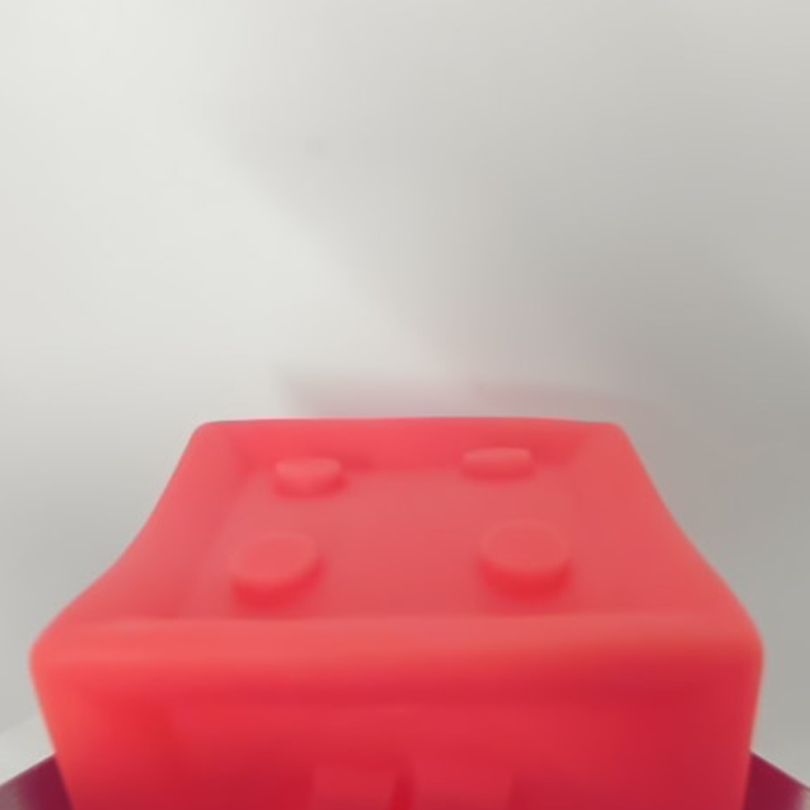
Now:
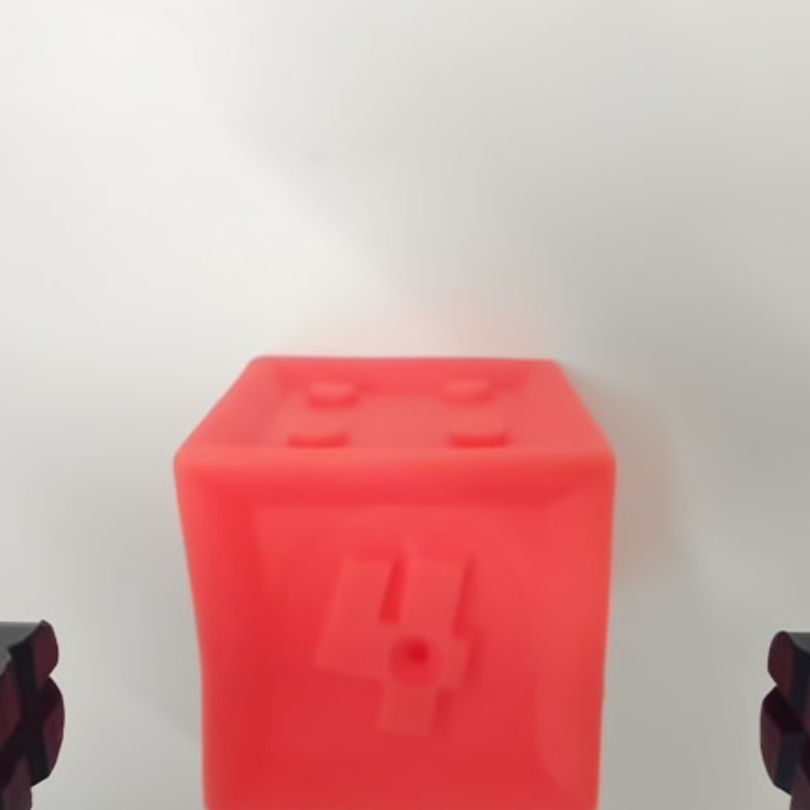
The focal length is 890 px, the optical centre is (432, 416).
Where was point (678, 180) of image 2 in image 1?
[717, 170]
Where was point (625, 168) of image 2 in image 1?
[658, 156]
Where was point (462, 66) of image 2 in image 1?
[474, 43]
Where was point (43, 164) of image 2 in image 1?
[7, 156]
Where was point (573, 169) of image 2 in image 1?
[598, 159]
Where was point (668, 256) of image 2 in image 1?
[704, 255]
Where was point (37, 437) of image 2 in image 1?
[7, 458]
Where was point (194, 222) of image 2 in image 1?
[176, 220]
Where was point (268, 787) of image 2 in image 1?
out of view
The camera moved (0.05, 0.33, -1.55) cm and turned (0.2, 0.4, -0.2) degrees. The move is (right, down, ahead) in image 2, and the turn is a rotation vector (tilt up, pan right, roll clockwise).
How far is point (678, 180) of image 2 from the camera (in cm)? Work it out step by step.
In image 1: (717, 170)
Lens distortion: small
Corrected for the turn = (717, 170) rotated by (-0.2, -0.4, 0.2) degrees = (711, 175)
Disparity in x = 711 - 678 = 33 px
Pixels from centre = 711 - 432 = 279 px
Depth = (focal length * move right - pixels from centre * move ahead) / disparity = (890 * 0.05 - 279 * (-1.55)) / 33 = (44.5 - (-432.45)) / 33 = 476.95 / 33 = 14.5 cm
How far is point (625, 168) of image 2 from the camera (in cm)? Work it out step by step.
In image 1: (658, 156)
Lens distortion: small
Corrected for the turn = (658, 156) rotated by (-0.2, -0.4, 0.2) degrees = (652, 161)
Disparity in x = 652 - 625 = 27 px
Pixels from centre = 652 - 432 = 220 px
Depth = (focal length * move right - pixels from centre * move ahead) / disparity = (890 * 0.05 - 220 * (-1.55)) / 27 = (44.5 - (-341)) / 27 = 385.5 / 27 = 14.3 cm
